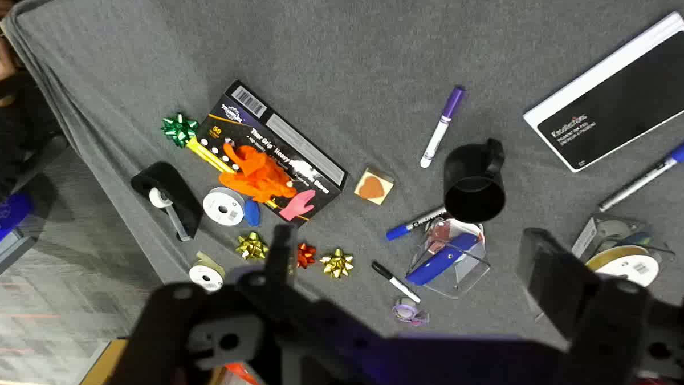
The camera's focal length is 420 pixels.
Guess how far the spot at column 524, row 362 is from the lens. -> I'd say 8.9 centimeters.
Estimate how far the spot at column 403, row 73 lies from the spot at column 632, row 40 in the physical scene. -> Close to 28.5 centimeters.
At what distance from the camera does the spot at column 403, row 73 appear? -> It's roughly 62.1 centimeters from the lens.
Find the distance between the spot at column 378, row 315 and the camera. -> About 97.2 centimeters.
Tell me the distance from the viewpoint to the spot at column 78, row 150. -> Estimated at 84.9 centimeters.
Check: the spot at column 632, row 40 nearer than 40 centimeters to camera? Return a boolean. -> false
